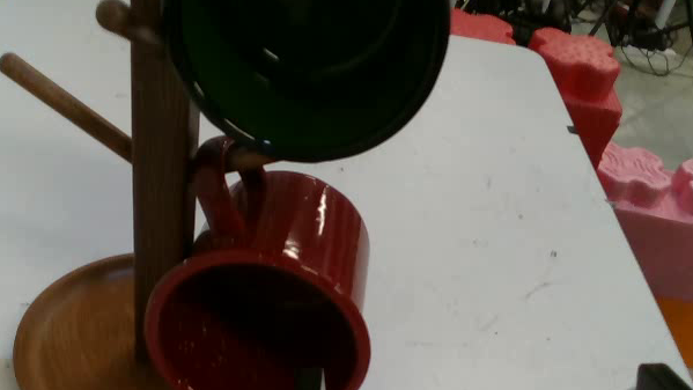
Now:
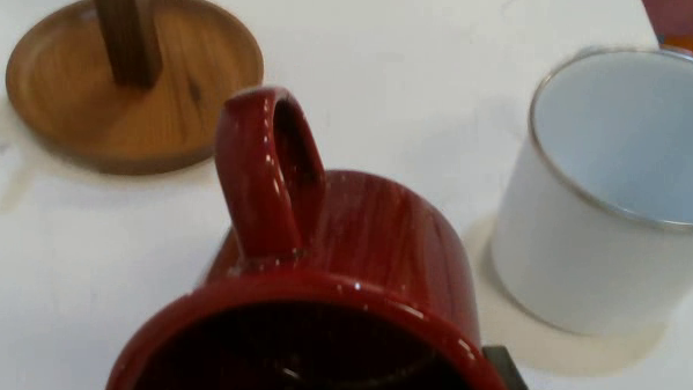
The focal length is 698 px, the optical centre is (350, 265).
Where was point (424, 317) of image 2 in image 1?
moved
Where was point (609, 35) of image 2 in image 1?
[632, 336]
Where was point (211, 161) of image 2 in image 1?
out of view
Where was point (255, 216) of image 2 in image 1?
moved
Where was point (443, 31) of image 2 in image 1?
[471, 317]
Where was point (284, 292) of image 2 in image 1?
moved
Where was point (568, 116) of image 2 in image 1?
out of view
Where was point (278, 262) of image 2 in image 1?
moved
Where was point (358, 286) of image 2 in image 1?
moved
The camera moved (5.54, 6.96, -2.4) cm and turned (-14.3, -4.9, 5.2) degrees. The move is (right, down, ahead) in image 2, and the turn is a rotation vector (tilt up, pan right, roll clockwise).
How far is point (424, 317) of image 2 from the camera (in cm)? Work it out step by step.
Same point in image 1: it moved, so can't triangulate
Depth by eye ≈ 12.8 cm
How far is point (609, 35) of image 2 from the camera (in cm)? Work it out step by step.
Same point in image 1: (632, 336)
Lens distortion: small
Corrected for the turn = (632, 336) rotated by (14.3, 4.9, -5.2) degrees = (705, 130)
Disparity in x = 705 - 609 = 96 px
Pixels from centre = 705 - 350 = 355 px
Depth = (focal length × move right - pixels from centre × move ahead) / disparity = (698 × 5.54 - 355 × (-2.4)) / 96 = (3866.92 - (-852)) / 96 = 4718.92 / 96 = 49.2 cm
